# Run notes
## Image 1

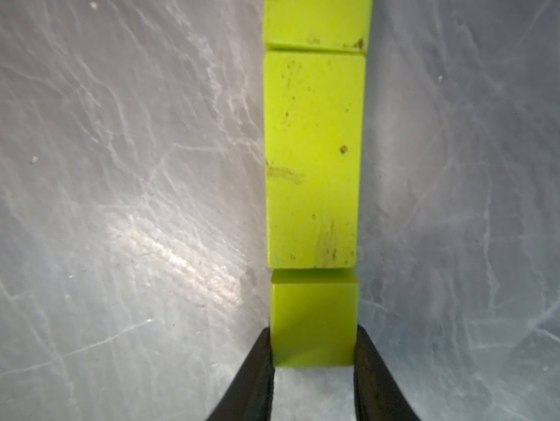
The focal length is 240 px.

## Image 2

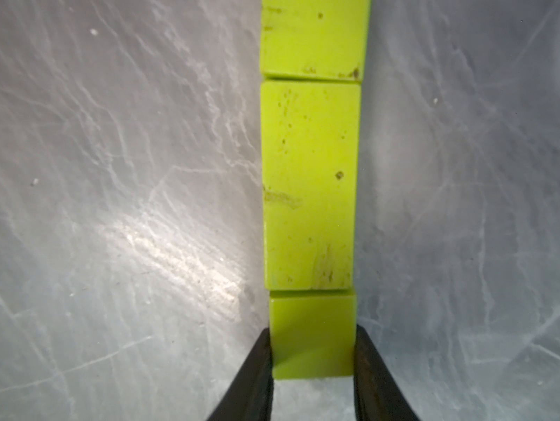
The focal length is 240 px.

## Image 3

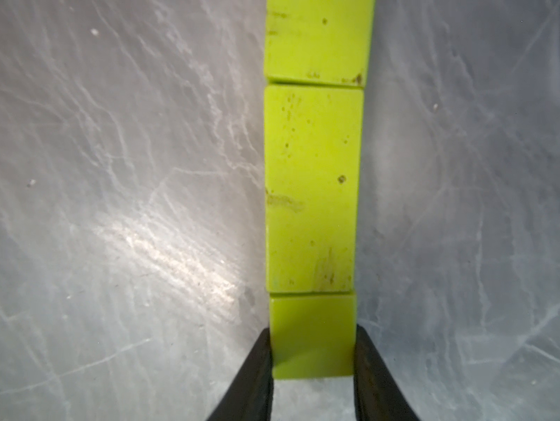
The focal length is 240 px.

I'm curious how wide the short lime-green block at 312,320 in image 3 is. 0.030m
